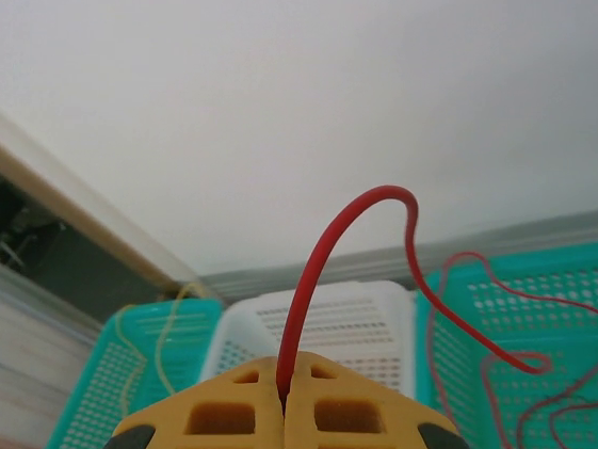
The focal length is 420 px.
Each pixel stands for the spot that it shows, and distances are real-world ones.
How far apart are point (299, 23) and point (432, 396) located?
0.346 metres

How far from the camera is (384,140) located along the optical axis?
44.1 cm

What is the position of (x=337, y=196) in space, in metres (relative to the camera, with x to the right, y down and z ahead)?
(0.047, -0.035, 0.526)

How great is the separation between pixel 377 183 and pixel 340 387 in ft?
1.423

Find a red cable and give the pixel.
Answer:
(320,263)

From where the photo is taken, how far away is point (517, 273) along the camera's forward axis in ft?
1.335

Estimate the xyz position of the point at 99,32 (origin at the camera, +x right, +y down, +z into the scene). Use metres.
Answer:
(-0.197, -0.189, 0.404)

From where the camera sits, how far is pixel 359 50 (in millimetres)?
367

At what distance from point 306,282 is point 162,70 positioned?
0.406 m

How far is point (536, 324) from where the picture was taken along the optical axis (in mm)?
441

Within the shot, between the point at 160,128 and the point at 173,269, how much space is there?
357mm

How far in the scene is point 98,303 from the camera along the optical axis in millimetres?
2619

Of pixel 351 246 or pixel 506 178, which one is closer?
pixel 506 178

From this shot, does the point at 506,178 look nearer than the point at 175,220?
Yes

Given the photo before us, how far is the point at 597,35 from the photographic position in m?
0.323

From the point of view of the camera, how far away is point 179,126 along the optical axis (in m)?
0.484

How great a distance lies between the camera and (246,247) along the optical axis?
0.670 meters

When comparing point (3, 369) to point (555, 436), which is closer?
point (555, 436)
